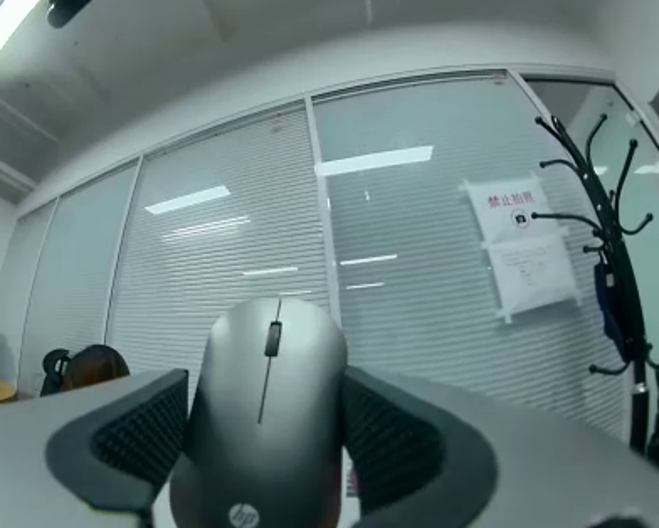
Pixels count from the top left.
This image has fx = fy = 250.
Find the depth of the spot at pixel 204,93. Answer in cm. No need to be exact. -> about 126 centimetres
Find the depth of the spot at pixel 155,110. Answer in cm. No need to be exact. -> about 130 centimetres
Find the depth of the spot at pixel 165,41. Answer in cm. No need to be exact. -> about 134 centimetres
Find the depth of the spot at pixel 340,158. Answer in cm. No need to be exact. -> about 98 centimetres
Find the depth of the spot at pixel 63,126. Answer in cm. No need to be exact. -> about 157 centimetres
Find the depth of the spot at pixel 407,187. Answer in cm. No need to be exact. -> about 91 centimetres
